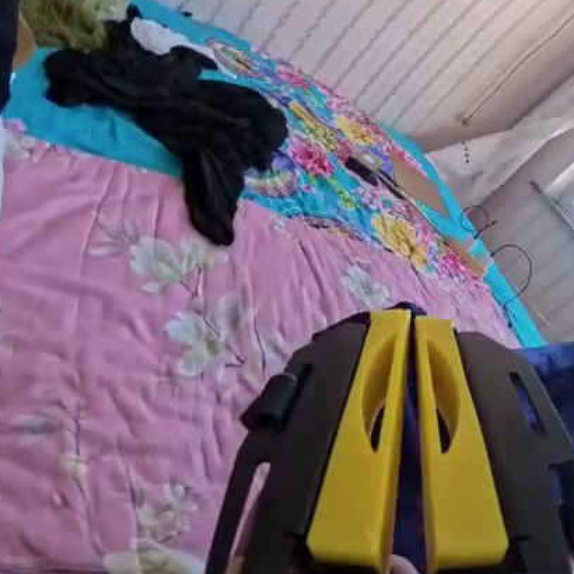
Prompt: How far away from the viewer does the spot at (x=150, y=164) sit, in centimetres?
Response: 75.6 centimetres

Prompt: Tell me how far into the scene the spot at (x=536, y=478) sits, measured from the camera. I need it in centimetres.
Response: 5.8 centimetres

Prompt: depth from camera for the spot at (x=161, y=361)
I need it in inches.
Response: 20.0 inches

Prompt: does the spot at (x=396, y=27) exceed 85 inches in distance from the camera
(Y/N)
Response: N

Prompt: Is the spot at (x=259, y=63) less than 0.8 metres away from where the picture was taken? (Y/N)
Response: N

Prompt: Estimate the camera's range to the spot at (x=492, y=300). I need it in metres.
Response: 1.250 metres

